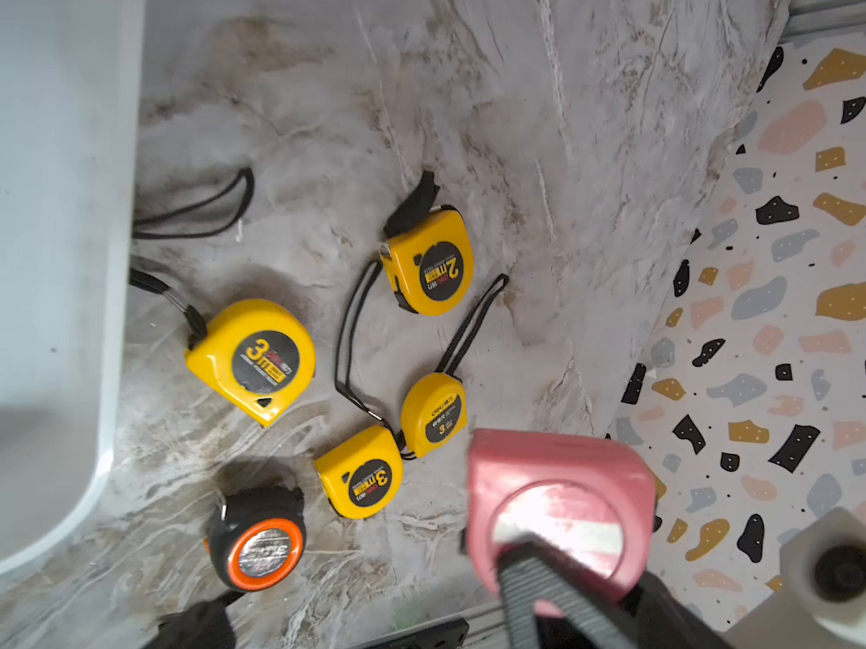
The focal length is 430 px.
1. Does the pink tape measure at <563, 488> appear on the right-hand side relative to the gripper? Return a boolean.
true
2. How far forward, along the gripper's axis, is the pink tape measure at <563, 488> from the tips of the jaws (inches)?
1.6 inches
